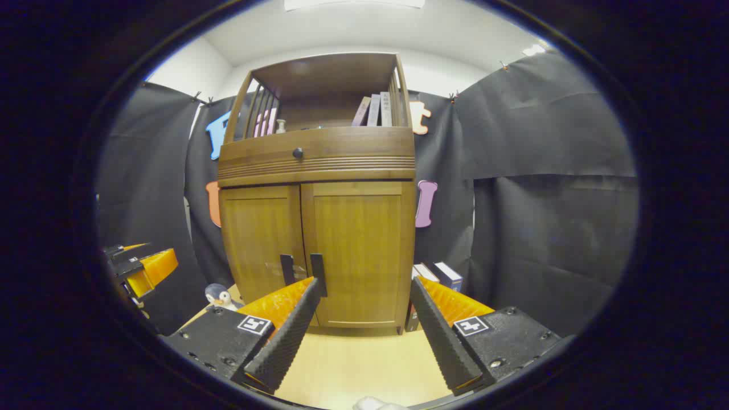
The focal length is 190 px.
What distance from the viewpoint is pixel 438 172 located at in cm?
104.7

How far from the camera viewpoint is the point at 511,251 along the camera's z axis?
0.65m

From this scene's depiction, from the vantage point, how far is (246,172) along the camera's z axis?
397 mm

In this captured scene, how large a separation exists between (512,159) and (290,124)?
1088 millimetres

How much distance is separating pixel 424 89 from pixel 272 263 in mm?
1506

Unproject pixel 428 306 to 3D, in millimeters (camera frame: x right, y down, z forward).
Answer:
(42, 74, 101)

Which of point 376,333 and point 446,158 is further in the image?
point 446,158

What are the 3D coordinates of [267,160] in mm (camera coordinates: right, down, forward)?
(-253, -143, 402)

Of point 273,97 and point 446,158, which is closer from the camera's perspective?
point 273,97

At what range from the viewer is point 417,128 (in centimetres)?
100.5

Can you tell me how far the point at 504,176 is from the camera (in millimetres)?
698

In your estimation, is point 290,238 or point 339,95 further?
point 339,95

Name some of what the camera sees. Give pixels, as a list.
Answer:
- penguin toy [217, 296]

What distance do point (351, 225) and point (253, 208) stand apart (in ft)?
0.89

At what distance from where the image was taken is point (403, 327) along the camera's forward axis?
0.50 m

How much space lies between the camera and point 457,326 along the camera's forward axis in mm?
67

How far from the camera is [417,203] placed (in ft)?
3.41
